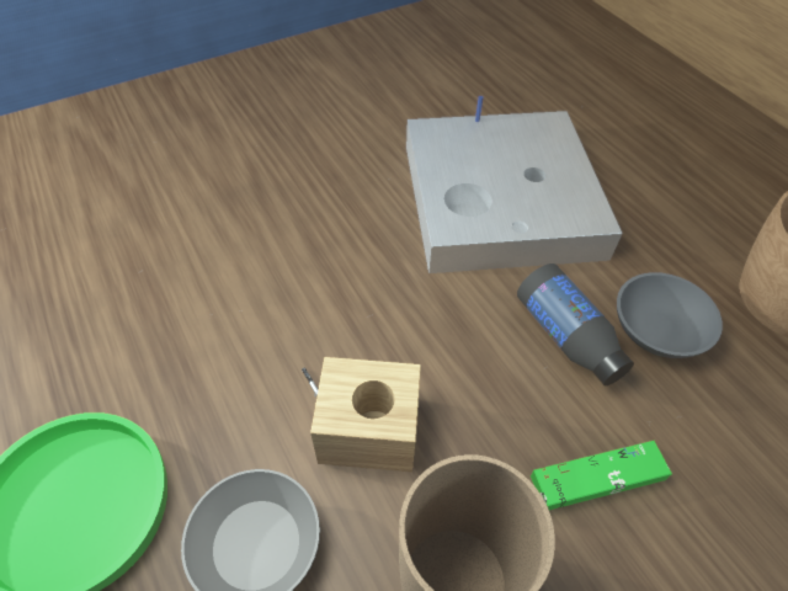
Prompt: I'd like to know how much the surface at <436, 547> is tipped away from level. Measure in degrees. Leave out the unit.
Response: 0

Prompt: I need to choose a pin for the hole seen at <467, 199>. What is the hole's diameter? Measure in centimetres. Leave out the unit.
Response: 4.6

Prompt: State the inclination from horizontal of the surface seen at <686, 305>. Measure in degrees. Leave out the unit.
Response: 51

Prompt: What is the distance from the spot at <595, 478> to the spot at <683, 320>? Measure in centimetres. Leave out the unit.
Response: 18.6

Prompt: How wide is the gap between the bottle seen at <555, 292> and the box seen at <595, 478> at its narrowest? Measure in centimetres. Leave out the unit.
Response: 5.2

